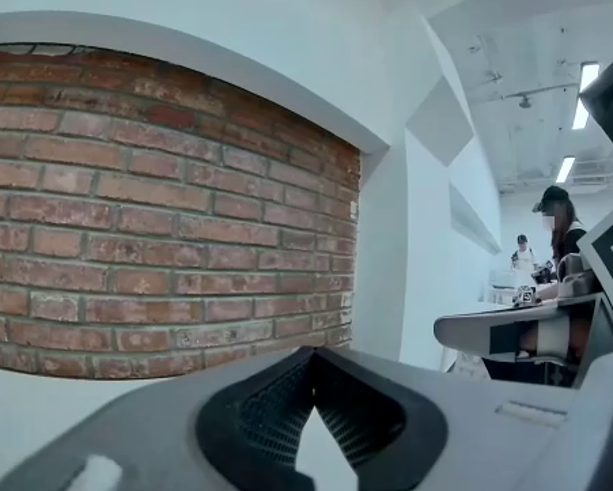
Looking at this photo, is the surface at x=434, y=290 farther from the camera than the surface at x=242, y=377? (Y/N) Y
What's the camera depth reading for the surface at x=417, y=280 in mm? Reply in plain English. The image puts the surface at x=417, y=280 at a depth of 569 millimetres.
What's farther from the viewpoint: the surface at x=397, y=78 or the surface at x=139, y=310? Reply in plain English. Between the surface at x=397, y=78 and the surface at x=139, y=310, the more distant from the lens is the surface at x=397, y=78.
The surface at x=239, y=214 — depth in mm? Reply in plain English. The z-distance from the camera to the surface at x=239, y=214 is 448 millimetres.
What's the distance between the surface at x=325, y=189 and the surface at x=239, y=214 in mm? Reply in plain English. The vector from the surface at x=325, y=189 to the surface at x=239, y=214 has a length of 277 millimetres.
